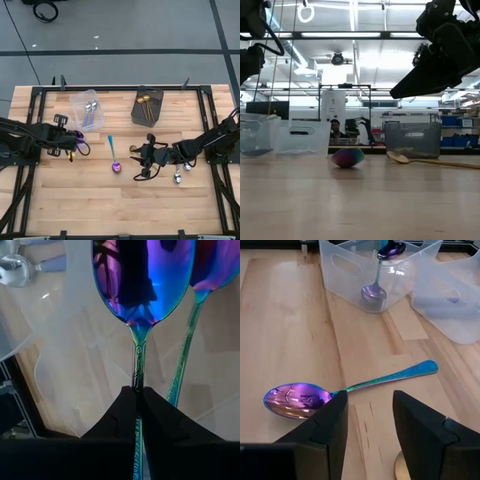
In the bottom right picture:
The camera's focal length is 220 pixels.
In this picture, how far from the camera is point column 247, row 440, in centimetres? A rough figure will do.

20 cm from the camera.

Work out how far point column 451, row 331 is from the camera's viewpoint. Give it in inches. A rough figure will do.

Roughly 13 in from the viewpoint.

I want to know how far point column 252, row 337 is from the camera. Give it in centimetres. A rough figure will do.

Approximately 28 cm.

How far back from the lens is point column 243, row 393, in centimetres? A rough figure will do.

Its depth is about 23 cm.

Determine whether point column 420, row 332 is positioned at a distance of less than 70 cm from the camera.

Yes

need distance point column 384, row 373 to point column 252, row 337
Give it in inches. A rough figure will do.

7 in or so.

